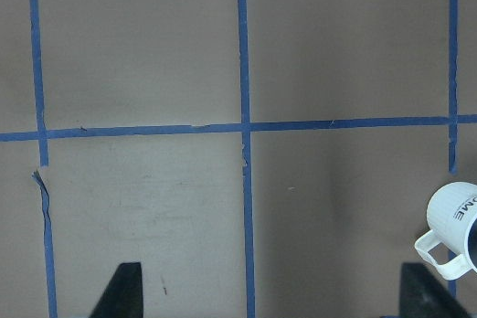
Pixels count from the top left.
(1) How much does the wrist need to advance for the fingertips to be even with the looped handle at (453, 270)?
Solution: Roughly 25.1 centimeters.
(2) Is the looped handle at (453, 270) leftward or rightward of the gripper?
Solution: That's right.
